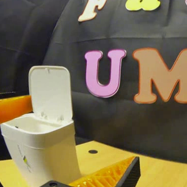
**Question:** Which has more distance from the camera: point (73, 14) or point (113, 137)?
1: point (113, 137)
2: point (73, 14)
**Answer:** 2

**Question:** Which has more distance from the camera: point (49, 61) or point (167, 128)?
1: point (167, 128)
2: point (49, 61)
**Answer:** 2

**Question:** Which has more distance from the camera: point (88, 67) or point (178, 175)?
1: point (178, 175)
2: point (88, 67)
**Answer:** 2

**Question:** Estimate the distance that separates point (113, 137) and point (167, 128).
1: 16 centimetres
2: 34 centimetres
**Answer:** 2

**Question:** Depth estimate for point (111, 61), please.
1: 90 centimetres
2: 57 centimetres
3: 143 centimetres
**Answer:** 1

